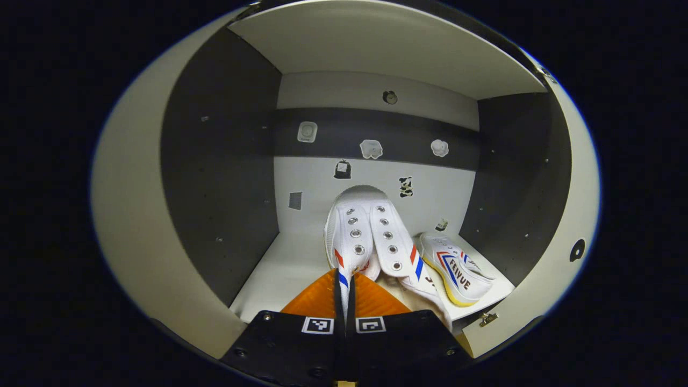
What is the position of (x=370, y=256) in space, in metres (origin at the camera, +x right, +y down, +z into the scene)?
(0.024, 0.060, 0.142)

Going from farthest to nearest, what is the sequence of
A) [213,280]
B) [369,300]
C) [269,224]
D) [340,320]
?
1. [269,224]
2. [213,280]
3. [369,300]
4. [340,320]

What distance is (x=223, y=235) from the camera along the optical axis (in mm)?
178

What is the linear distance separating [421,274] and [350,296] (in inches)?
2.57

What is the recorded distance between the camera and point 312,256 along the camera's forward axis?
0.324 metres

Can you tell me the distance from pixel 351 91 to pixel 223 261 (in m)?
0.383

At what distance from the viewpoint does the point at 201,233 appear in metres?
0.134

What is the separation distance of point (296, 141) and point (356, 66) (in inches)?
8.46

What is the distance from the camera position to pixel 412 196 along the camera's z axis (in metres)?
0.360

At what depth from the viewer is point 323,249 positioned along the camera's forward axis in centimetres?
35.4

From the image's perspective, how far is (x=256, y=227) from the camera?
0.278 m

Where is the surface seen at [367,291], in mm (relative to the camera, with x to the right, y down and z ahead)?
(17, 74, 101)

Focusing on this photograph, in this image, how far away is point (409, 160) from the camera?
328 millimetres

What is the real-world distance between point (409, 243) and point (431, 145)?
27.1 centimetres

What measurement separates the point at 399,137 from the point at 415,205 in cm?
17.4

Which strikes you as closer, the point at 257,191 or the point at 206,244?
the point at 206,244

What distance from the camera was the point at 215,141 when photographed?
0.478 feet

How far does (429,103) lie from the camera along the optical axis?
10.83 inches

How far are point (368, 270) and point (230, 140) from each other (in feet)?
0.764

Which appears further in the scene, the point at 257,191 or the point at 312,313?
the point at 257,191

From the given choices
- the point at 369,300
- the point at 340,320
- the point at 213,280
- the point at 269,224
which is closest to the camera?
the point at 340,320

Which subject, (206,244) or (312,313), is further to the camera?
(206,244)

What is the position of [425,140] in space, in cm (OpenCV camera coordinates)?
(17.1, -13.2, 31.1)
